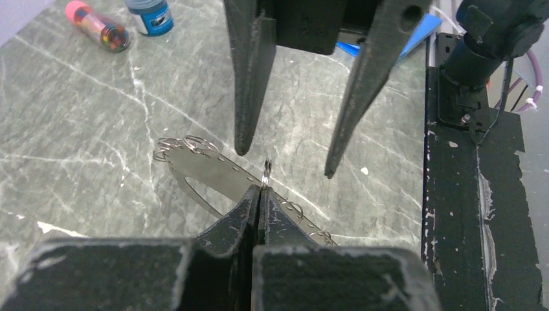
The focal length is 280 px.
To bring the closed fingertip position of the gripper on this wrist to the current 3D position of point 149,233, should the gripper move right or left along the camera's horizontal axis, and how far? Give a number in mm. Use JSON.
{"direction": "left", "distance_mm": 135}

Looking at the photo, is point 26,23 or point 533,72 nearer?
point 533,72

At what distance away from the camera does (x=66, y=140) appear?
1.250ft

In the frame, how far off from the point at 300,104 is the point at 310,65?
8.4cm

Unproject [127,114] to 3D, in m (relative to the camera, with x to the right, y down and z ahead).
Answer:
(-0.212, -0.062, 0.403)

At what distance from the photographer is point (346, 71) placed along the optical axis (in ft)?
1.46

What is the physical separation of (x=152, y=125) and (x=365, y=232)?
12.36 inches

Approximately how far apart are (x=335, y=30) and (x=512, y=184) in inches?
13.15

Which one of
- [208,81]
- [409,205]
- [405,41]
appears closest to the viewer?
[405,41]

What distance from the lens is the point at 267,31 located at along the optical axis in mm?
137

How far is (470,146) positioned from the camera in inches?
14.59

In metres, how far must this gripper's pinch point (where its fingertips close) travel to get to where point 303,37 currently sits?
0.10

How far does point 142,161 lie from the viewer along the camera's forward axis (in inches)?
14.34

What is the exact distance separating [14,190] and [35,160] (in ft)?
0.14

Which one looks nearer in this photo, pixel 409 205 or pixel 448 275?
pixel 448 275

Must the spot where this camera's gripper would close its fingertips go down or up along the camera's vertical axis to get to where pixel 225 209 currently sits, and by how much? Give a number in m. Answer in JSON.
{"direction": "down", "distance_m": 0.044}

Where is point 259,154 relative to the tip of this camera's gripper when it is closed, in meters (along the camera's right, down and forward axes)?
(-0.012, -0.021, 0.219)

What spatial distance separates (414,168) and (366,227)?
0.350ft

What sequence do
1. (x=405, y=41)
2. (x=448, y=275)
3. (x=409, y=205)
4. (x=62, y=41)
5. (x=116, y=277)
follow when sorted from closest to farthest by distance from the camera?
(x=116, y=277) → (x=405, y=41) → (x=448, y=275) → (x=409, y=205) → (x=62, y=41)

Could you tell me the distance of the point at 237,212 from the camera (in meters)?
0.10

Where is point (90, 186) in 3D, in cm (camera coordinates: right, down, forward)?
(-22.9, 3.6, 34.6)

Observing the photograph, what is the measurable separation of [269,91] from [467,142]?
0.28m

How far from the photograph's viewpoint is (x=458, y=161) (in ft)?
1.18

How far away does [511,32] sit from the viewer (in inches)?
12.25

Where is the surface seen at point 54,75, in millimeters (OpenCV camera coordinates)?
(-352, -131, 443)

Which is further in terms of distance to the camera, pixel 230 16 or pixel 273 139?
pixel 273 139

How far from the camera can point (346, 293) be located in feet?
0.10
